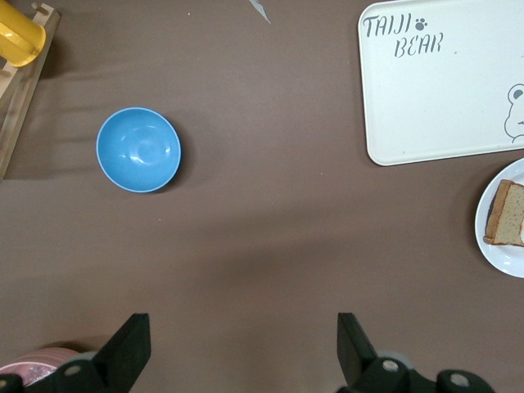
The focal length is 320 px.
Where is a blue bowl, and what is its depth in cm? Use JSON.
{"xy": [139, 151], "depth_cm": 54.1}
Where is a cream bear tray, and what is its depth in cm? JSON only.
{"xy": [443, 60], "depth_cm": 53.0}
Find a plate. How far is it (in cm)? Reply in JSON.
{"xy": [506, 258], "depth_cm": 57.1}
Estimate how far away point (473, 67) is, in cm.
53.2
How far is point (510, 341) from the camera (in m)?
0.616
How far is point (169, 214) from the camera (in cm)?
57.1
